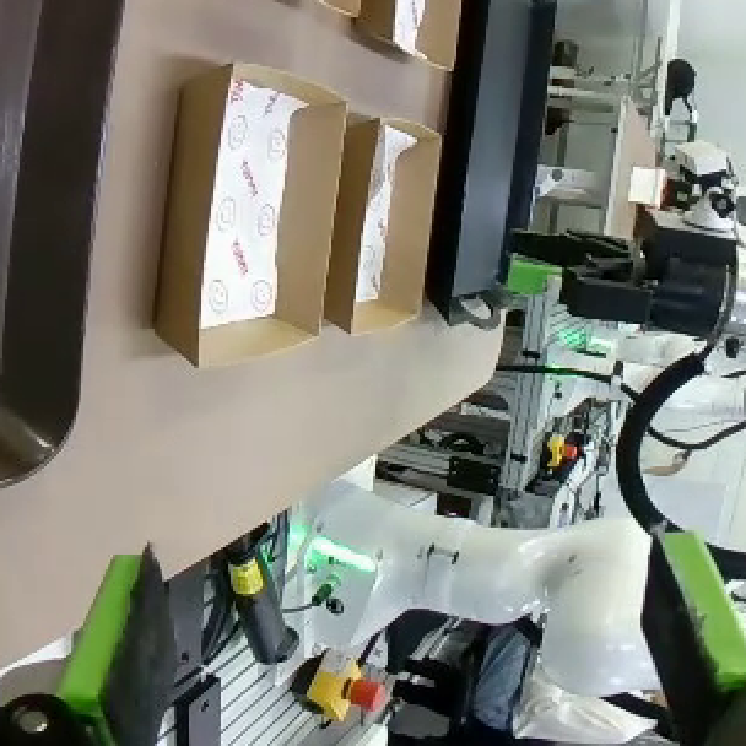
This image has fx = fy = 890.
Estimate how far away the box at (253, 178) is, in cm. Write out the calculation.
Physical size ≈ 15.6 cm
Opposite edges: (232, 361), (267, 69)
Size in the image = √((267 − 232)² + (361 − 69)²) = 294 px
Depth = focal length × physical size / size in the image = 890 × 15.6 / 294 = 47.2 cm
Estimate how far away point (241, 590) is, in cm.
79.5
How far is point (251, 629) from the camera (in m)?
0.825
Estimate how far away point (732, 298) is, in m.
0.630
